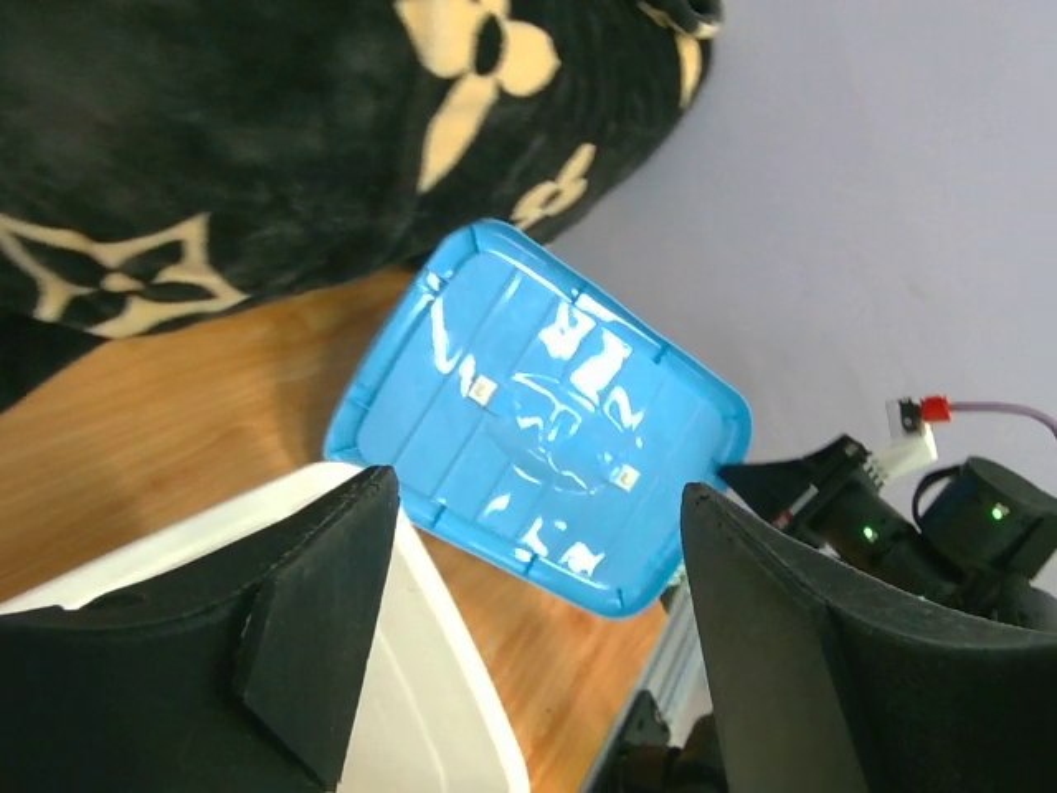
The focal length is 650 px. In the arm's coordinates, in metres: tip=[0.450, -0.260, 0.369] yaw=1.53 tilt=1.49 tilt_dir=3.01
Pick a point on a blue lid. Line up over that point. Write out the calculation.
Blue lid: pixel (540, 425)
Where the gripper would land: (59, 659)
Offset right in the picture ≈ 0.227 m
Offset up in the picture ≈ 0.197 m
Picture right, in the arm's axes = (cos(yaw), sin(yaw)) = (cos(1.53), sin(1.53)) = (0.041, 0.999)
Picture up, in the arm's axes = (-sin(yaw), cos(yaw)) = (-0.999, 0.041)
Move = offset right * picture right + offset up * picture up = 0.227 * (0.041, 0.999) + 0.197 * (-0.999, 0.041) = (-0.187, 0.235) m
Goal = tip + move = (0.450, -0.260) + (-0.187, 0.235) = (0.263, -0.025) m
Distance to move = sqrt((-0.187)^2 + 0.235^2) = 0.300 m
Lined up already (within 0.02 m)? 0.300 >= 0.02, so no
